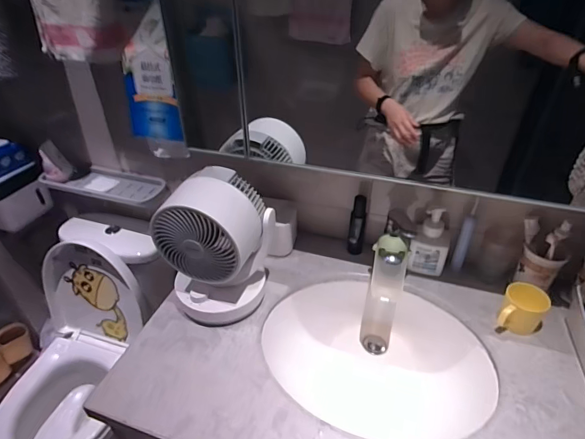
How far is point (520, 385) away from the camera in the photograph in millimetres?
701

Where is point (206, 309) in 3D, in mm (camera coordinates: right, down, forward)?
(-182, 192, 801)

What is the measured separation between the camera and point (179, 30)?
1777 mm

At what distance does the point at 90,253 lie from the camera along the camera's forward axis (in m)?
1.17

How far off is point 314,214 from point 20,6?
2.938 feet

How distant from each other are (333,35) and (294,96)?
653 mm

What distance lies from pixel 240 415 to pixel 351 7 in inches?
71.01

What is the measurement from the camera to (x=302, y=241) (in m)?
1.14

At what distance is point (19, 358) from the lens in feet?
4.85

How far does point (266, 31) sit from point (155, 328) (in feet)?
6.34

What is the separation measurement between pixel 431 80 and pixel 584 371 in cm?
96.0

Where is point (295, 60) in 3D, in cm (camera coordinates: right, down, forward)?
(2.2, -102.7, 243.7)

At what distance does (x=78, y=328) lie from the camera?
1.35m

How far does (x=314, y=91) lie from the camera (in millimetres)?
2614

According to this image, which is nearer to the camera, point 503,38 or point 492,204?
point 492,204

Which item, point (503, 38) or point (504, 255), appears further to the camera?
point (503, 38)

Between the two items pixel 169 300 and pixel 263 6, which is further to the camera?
pixel 263 6

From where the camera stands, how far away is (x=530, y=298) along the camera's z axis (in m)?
0.77

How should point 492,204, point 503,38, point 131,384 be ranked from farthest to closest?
point 503,38 → point 492,204 → point 131,384

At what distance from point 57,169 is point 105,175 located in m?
0.14

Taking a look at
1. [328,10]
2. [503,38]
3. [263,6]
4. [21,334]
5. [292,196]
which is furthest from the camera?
[263,6]

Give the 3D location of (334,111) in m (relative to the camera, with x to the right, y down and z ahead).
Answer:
(0.298, -0.765, 2.672)

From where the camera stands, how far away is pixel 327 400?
89.4 cm
